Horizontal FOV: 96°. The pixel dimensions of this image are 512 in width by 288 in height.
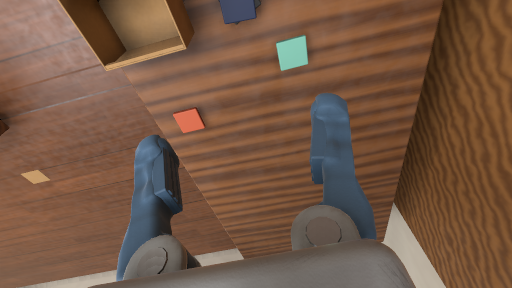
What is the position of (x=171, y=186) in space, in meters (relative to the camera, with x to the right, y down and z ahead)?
(-0.036, 0.018, 0.098)

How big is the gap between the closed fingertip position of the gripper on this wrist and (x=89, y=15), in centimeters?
43.7

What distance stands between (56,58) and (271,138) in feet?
4.161

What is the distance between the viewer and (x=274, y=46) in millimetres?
495

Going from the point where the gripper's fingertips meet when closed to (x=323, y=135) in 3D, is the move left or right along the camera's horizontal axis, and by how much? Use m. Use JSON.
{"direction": "right", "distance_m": 0.035}

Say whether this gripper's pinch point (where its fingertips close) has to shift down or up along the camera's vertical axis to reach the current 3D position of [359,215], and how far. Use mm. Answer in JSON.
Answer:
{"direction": "down", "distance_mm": 27}

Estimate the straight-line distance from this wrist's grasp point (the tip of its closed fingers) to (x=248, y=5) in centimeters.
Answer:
38.6

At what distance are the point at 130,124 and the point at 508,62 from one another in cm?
165.5

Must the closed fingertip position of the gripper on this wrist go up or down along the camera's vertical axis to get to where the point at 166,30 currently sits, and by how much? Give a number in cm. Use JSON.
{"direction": "up", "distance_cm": 21.7}

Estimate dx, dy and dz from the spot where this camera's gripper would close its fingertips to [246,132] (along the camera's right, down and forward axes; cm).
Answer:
(-1.8, -2.5, 51.6)

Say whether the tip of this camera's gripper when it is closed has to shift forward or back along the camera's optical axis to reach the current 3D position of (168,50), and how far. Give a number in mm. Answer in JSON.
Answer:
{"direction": "forward", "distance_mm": 268}

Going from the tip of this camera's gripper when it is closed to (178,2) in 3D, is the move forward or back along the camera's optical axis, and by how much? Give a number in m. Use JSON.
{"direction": "forward", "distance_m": 0.280}

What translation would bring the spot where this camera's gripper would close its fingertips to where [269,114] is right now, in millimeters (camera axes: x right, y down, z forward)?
(43, -70, 483)

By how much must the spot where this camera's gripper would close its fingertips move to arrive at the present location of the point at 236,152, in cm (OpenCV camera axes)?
(-4.9, 3.2, 56.1)

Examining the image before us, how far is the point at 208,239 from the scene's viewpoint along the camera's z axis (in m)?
2.469

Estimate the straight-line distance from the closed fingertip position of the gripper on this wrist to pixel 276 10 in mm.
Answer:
417

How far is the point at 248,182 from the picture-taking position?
0.774m

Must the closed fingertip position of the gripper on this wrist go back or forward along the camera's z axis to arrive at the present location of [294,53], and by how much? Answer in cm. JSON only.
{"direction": "forward", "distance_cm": 37.3}

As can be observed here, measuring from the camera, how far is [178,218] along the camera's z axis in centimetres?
218.4

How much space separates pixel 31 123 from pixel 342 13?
6.016ft
